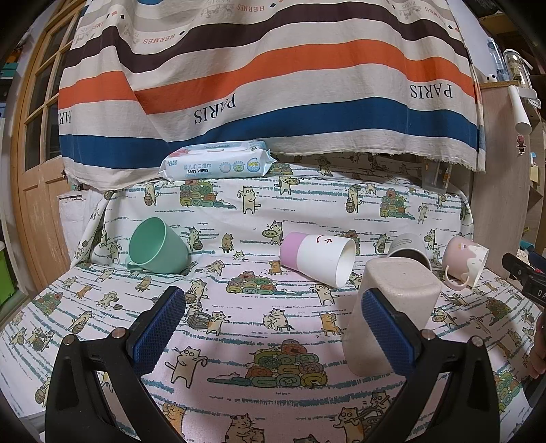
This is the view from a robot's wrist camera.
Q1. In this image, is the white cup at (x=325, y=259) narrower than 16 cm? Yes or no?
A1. Yes.

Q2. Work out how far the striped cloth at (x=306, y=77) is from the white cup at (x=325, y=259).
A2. 34.9 cm.

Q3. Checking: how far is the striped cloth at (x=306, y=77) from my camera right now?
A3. 33.8 cm.

